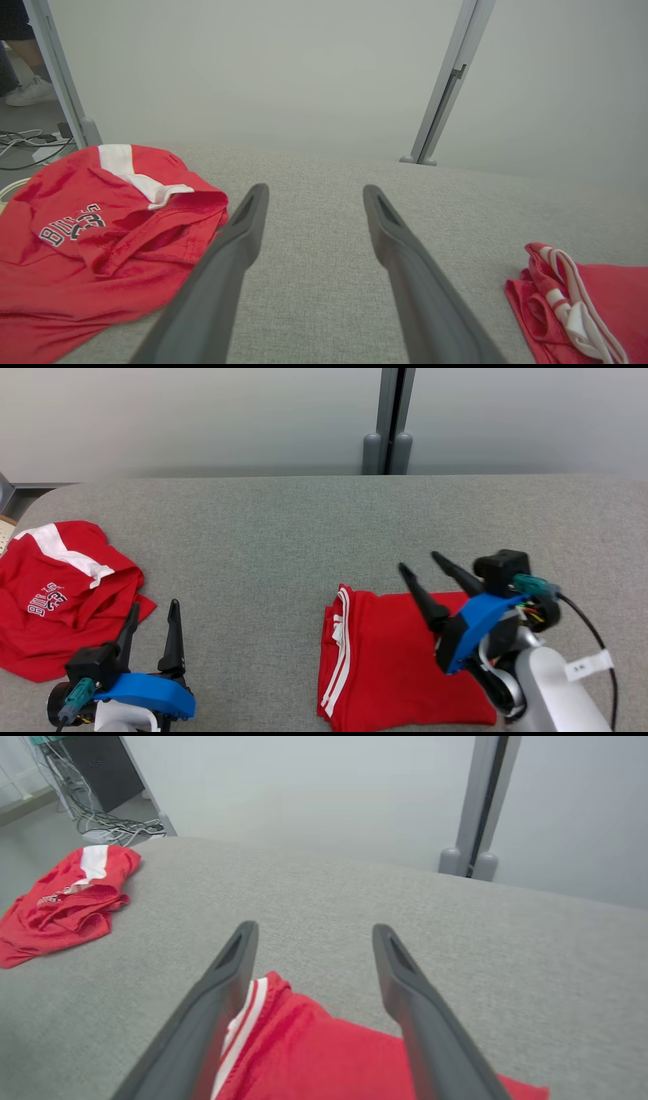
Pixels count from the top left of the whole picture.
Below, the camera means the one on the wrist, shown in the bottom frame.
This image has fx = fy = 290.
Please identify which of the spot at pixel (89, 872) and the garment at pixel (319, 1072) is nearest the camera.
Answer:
the garment at pixel (319, 1072)
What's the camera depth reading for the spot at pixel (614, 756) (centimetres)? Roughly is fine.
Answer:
40 centimeters
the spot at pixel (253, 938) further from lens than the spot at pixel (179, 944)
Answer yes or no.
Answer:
no
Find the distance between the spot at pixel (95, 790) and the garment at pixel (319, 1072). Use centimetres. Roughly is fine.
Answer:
222 centimeters
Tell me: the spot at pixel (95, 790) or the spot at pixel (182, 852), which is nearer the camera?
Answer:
the spot at pixel (182, 852)
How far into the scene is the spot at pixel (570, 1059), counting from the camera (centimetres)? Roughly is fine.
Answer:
19 centimeters
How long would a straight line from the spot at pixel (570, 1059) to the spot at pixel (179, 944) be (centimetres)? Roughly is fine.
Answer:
36 centimeters
